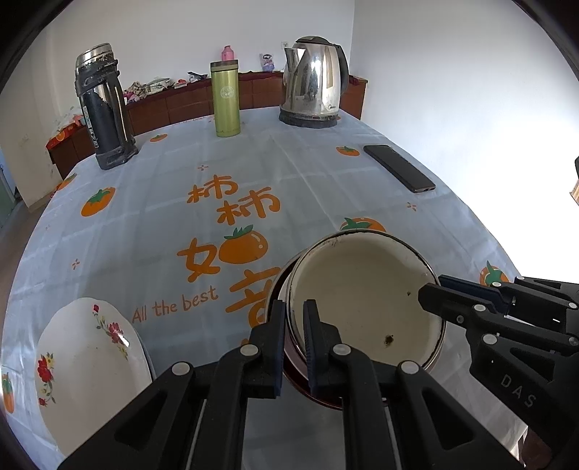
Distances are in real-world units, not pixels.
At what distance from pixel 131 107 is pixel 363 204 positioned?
229.0 cm

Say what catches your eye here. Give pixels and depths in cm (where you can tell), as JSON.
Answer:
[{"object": "flowered white plate", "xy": [87, 362]}, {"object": "dark flask", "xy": [103, 109]}, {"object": "cream enamel bowl", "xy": [366, 300], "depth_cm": 15.4}, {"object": "black phone", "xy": [400, 168], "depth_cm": 37.1}, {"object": "steel kettle", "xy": [313, 83], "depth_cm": 42.9}, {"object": "persimmon tablecloth", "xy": [163, 224], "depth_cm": 26.5}]

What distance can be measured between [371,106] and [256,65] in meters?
1.305

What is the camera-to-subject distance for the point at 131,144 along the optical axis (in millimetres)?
396

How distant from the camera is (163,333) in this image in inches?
6.89

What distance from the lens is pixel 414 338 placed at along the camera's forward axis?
12.8cm

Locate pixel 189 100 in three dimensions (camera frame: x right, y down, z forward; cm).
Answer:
(-94.5, -136.5, 154.8)

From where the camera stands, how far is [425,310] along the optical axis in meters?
0.124

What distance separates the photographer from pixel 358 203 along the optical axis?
304 mm

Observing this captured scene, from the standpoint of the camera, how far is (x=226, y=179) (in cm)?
33.2

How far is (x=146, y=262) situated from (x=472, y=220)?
51.4cm

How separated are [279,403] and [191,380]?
0.117m

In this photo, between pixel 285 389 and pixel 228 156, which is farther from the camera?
pixel 228 156

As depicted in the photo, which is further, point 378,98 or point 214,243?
point 378,98

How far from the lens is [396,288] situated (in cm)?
15.1

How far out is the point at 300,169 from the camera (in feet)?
1.162

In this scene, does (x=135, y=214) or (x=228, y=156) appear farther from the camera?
(x=228, y=156)

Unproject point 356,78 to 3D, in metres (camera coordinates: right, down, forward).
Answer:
(0.678, -1.788, 1.754)
